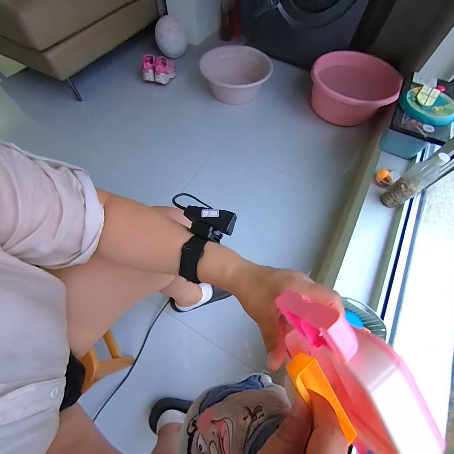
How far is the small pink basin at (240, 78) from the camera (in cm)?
126.6
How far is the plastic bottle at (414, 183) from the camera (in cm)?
70.2
